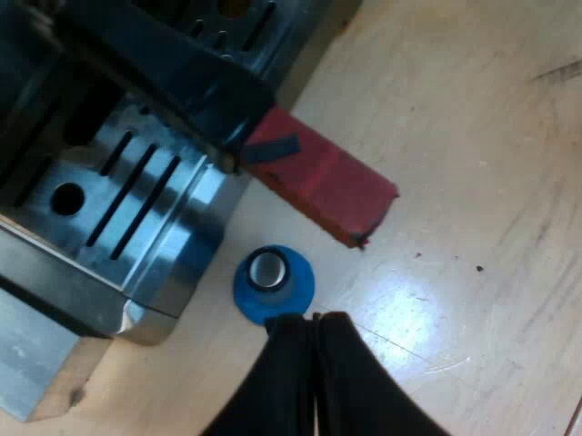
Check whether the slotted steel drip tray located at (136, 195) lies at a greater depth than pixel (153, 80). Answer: Yes
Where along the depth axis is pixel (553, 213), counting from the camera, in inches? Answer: About 14.1 in from the camera.
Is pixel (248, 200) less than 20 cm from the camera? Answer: No
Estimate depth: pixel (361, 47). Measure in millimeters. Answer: It's about 387 mm away.
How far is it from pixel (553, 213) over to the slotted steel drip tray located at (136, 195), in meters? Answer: Just about 0.259 m.
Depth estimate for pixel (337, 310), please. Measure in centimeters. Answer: Pixel (337, 310) sits about 34.7 cm away.
